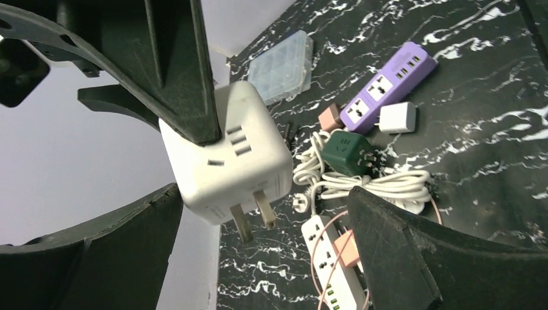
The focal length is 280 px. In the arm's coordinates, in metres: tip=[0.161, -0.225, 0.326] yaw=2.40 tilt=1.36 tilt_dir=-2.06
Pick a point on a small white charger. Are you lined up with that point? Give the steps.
Small white charger: pixel (232, 174)
Going straight down, the gripper lands at: (264, 190)
Offset right in the image ~ 0.007 m (measured parallel to the ground, though from here the point appears left of the landing spot)
Offset up in the image ~ 0.003 m
Image right, in the arm's axes = (cos(yaw), sin(yaw)) = (cos(2.40), sin(2.40)) = (-0.737, 0.675)
Image up, in the arm's axes = (-sin(yaw), cos(yaw)) = (-0.675, -0.737)
Move = offset right * image right + offset up * image up = 0.007 * (-0.737, 0.675) + 0.003 * (-0.675, -0.737) = (-0.007, 0.003) m
Goal = tip + move = (0.161, -0.225) + (-0.007, 0.003) = (0.154, -0.222) m
Length of the move = sqrt((-0.007)**2 + 0.003**2) = 0.008 m
Lined up (within 0.02 m)? 0.008 < 0.02, so yes
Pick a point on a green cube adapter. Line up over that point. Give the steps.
Green cube adapter: pixel (347, 152)
Going straight down, the gripper lands at: (264, 190)
Offset right in the image ~ -0.109 m (measured parallel to the ground, though from here the point appears right of the landing spot)
Offset up in the image ~ 0.123 m
Image right, in the arm's axes = (cos(yaw), sin(yaw)) = (cos(2.40), sin(2.40)) = (-0.737, 0.675)
Image up, in the arm's axes = (-sin(yaw), cos(yaw)) = (-0.675, -0.737)
Move = offset right * image right + offset up * image up = -0.109 * (-0.737, 0.675) + 0.123 * (-0.675, -0.737) = (-0.003, -0.164) m
Goal = tip + move = (0.161, -0.225) + (-0.003, -0.164) = (0.158, -0.389) m
Length of the move = sqrt((-0.003)**2 + (-0.164)**2) = 0.164 m
Already lined up (within 0.02 m)? 0.164 >= 0.02, so no
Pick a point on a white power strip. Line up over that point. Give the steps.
White power strip: pixel (345, 295)
Going straight down, the gripper lands at: (264, 190)
Offset right in the image ~ -0.159 m (measured parallel to the ground, though from here the point appears right of the landing spot)
Offset up in the image ~ -0.080 m
Image right, in the arm's axes = (cos(yaw), sin(yaw)) = (cos(2.40), sin(2.40)) = (-0.737, 0.675)
Image up, in the arm's axes = (-sin(yaw), cos(yaw)) = (-0.675, -0.737)
Move = offset right * image right + offset up * image up = -0.159 * (-0.737, 0.675) + (-0.080) * (-0.675, -0.737) = (0.171, -0.048) m
Goal = tip + move = (0.161, -0.225) + (0.171, -0.048) = (0.332, -0.273) m
Length of the move = sqrt(0.171**2 + (-0.048)**2) = 0.178 m
Already lined up (within 0.02 m)? 0.178 >= 0.02, so no
